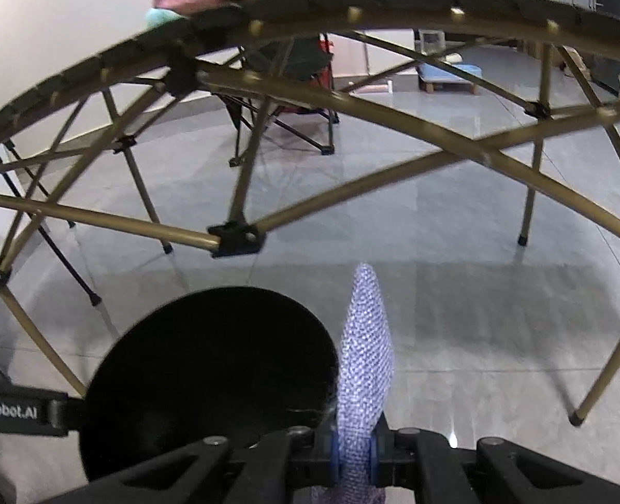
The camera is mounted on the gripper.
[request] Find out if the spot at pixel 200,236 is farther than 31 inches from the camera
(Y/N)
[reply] N
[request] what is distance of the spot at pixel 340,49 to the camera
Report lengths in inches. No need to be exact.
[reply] 64 inches
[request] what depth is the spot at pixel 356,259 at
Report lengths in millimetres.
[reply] 762 millimetres
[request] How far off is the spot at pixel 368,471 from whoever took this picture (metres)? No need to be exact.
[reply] 0.10 metres
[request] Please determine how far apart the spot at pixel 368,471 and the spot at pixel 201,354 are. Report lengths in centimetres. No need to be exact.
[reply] 29 centimetres
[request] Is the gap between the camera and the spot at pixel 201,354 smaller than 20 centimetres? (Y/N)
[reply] N
